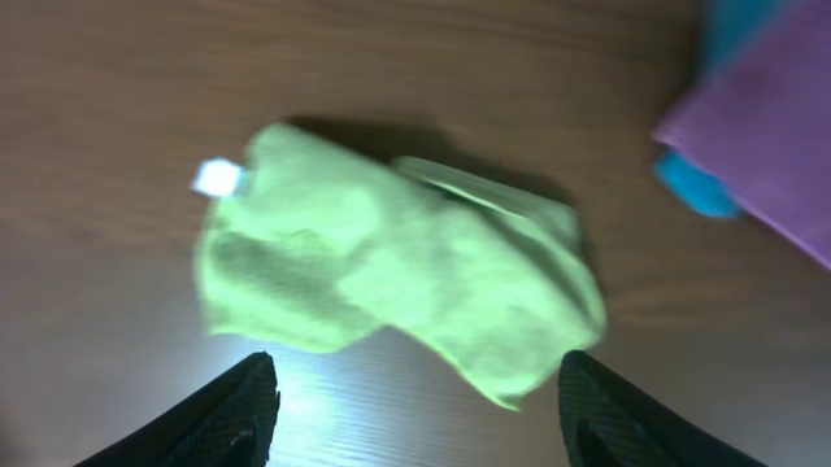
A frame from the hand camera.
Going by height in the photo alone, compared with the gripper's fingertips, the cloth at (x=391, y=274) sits higher.
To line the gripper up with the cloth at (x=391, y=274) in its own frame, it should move 15 millimeters to the left and 78 millimeters down.
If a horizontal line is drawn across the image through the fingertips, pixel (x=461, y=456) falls below it.
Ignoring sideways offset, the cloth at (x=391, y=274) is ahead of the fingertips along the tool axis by 184 millimeters.
